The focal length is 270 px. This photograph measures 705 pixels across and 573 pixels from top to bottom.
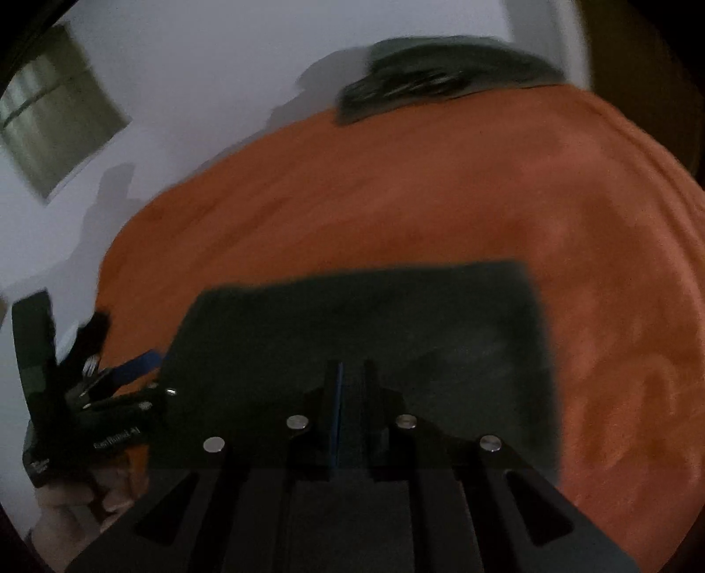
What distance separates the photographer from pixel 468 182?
0.874ft

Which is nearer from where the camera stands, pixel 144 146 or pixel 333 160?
pixel 333 160

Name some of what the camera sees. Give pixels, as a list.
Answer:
- white wall (211, 66)

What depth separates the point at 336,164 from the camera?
39.4cm

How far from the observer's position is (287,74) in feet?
1.84

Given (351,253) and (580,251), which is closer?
(580,251)

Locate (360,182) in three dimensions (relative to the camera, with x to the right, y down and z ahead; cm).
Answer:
(1.1, -15.1, 34.0)

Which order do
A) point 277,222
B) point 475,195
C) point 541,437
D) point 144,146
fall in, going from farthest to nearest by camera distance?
point 144,146 > point 277,222 > point 475,195 > point 541,437

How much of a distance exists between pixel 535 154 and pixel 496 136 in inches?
2.71

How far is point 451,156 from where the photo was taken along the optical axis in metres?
0.30

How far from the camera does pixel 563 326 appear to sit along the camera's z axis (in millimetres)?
155

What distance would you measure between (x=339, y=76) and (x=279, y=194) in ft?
1.59

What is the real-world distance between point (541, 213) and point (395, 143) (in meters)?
0.25

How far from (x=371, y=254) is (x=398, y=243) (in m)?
0.03

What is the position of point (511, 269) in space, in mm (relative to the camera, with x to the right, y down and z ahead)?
(131, -22, 194)

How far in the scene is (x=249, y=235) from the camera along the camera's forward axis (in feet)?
1.23

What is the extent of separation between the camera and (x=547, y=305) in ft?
0.55

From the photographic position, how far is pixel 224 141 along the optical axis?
0.72m
